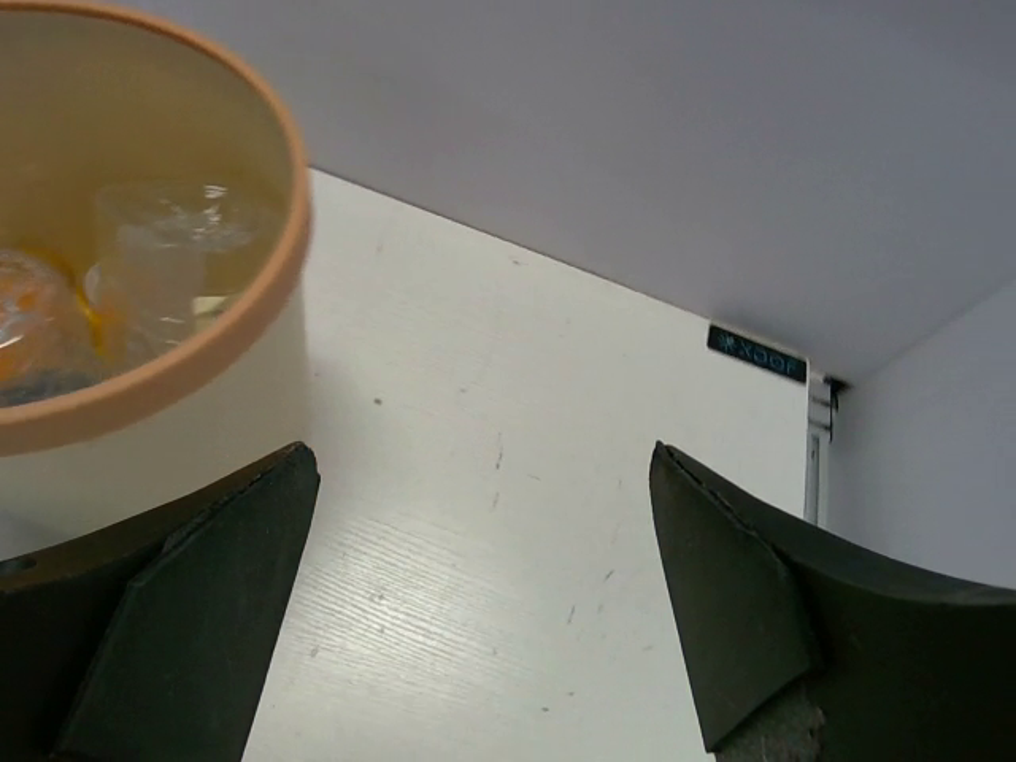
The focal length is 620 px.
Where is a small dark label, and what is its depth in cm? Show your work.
Position in the image: (727, 342)
Opposite edges: (708, 335), (805, 373)
Apparent size = sqrt((805 - 708)^2 + (373 - 335)^2) = 104 px
Real size: about 11.0 cm
Distance = focal length * real size / apparent size = 620 * 11.0 / 104 = 65.6 cm
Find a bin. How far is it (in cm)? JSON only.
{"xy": [118, 96], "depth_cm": 34.7}
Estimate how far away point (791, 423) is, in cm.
60.4
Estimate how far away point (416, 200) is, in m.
0.622
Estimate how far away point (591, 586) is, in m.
0.486
